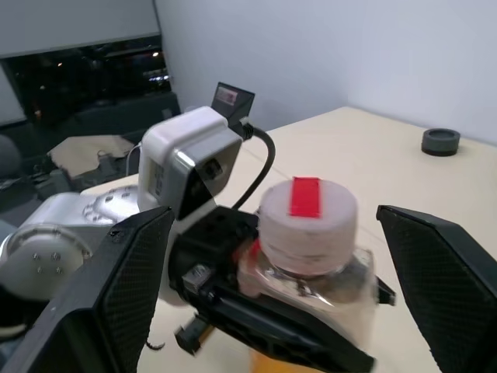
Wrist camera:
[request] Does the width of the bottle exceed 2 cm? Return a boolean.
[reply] true
